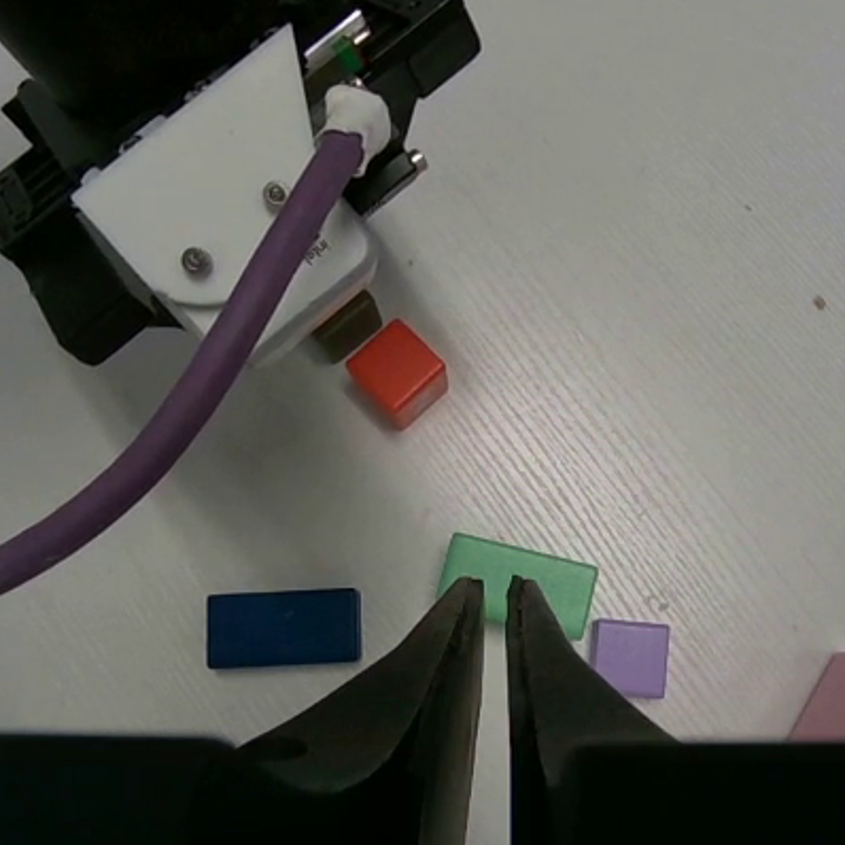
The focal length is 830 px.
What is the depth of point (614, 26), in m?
0.398
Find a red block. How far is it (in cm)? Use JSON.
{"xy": [395, 368], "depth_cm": 33.6}
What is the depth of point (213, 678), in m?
0.342
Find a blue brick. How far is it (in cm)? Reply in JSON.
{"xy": [287, 627], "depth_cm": 33.3}
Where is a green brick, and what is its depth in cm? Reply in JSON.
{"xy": [565, 580], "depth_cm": 32.5}
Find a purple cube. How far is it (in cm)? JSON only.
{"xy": [627, 648], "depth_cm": 34.1}
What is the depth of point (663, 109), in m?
0.393
